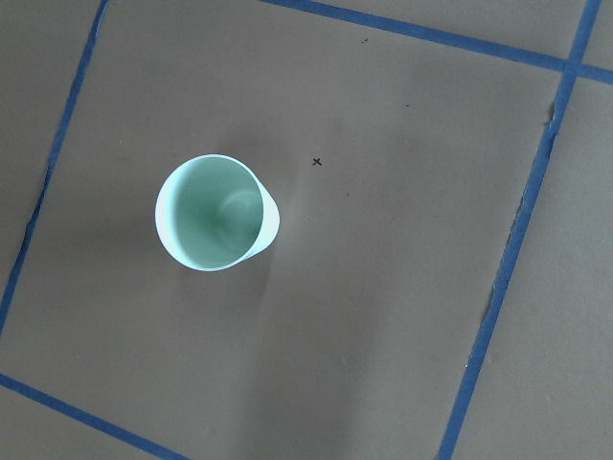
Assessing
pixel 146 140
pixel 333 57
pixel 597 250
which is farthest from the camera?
pixel 146 140

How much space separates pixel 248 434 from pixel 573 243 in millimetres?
295

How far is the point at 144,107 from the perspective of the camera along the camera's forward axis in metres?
0.393

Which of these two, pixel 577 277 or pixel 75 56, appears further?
pixel 75 56

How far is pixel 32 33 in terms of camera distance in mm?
416

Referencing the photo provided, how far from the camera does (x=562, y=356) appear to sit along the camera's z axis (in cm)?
32.8

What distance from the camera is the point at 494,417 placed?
1.094 ft

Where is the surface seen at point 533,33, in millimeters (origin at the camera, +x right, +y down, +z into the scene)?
(174, -151, 342)

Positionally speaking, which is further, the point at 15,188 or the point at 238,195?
the point at 15,188

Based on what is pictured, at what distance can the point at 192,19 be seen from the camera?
0.389 meters

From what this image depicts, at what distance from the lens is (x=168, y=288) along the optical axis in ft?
1.250

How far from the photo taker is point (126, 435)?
0.381 m

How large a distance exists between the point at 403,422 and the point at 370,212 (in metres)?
0.166

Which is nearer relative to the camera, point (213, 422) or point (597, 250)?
point (597, 250)

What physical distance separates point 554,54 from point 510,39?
0.034 meters

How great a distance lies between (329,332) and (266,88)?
209 mm

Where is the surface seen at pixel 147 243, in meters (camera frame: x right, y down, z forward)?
(-0.139, 0.013, 0.386)

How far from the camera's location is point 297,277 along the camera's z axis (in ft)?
1.191

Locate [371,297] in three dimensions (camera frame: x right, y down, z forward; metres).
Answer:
(0.050, 0.055, 0.353)

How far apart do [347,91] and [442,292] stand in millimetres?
179

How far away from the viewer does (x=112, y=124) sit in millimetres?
397

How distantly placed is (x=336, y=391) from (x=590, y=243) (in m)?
0.223

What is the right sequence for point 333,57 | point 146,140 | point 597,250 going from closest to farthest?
point 597,250, point 333,57, point 146,140
